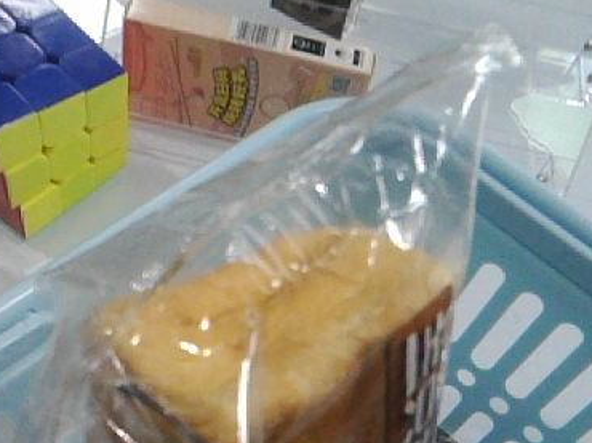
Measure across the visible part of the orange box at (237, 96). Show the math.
Physical size ≈ 7.9 cm
Edge pixels: (228, 137), (254, 23)
Apparent size = sqrt((254 - 228)^2 + (137 - 23)^2) = 117 px
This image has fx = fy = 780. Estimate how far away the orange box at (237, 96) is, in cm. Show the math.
Depth = focal length * physical size / apparent size = 780 * 7.9 / 117 = 52.7 cm
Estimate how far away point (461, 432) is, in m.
0.385
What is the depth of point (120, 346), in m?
0.120
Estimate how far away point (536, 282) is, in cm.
30.7
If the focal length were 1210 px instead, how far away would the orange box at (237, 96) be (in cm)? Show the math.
Depth = focal length * physical size / apparent size = 1210 * 7.9 / 117 = 81.7 cm
